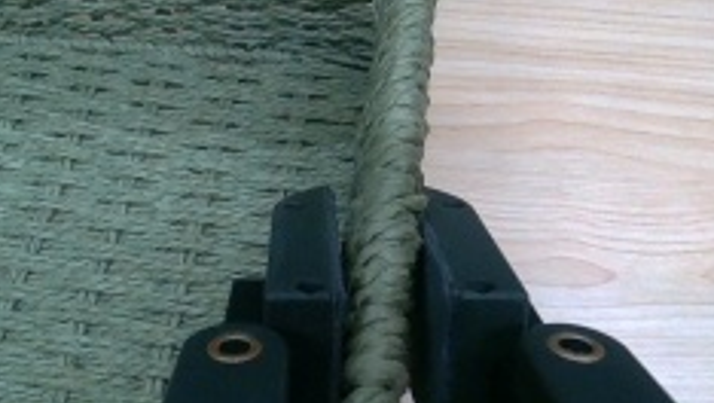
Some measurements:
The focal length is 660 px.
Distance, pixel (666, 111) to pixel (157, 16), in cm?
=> Estimated: 19.4 centimeters.
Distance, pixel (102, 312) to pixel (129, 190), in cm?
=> Estimated: 4.5 centimeters.
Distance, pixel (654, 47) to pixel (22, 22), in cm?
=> Estimated: 25.2 centimeters.
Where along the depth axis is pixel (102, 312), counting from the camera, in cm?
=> Depth: 19.7 centimeters.
